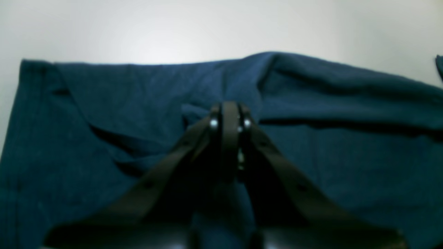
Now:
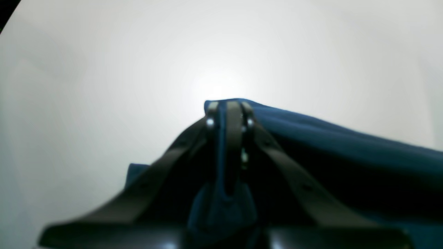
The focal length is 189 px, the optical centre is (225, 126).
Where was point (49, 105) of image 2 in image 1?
out of view
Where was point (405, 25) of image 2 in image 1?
out of view
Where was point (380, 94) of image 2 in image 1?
[299, 19]
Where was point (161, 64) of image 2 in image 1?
out of view
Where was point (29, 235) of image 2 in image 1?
out of view
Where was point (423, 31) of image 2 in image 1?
out of view
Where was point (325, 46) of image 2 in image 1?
out of view
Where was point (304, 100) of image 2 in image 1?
[226, 18]
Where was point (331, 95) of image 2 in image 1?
[254, 15]
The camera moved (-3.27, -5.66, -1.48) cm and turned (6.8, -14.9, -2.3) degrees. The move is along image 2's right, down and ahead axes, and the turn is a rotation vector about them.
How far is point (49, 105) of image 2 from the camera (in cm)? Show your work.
Match in image 1: out of view, so can't triangulate
Depth by eye ≈ 21.3 cm
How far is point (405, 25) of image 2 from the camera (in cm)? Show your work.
Match in image 1: out of view, so can't triangulate
Depth by eye ≈ 24.9 cm
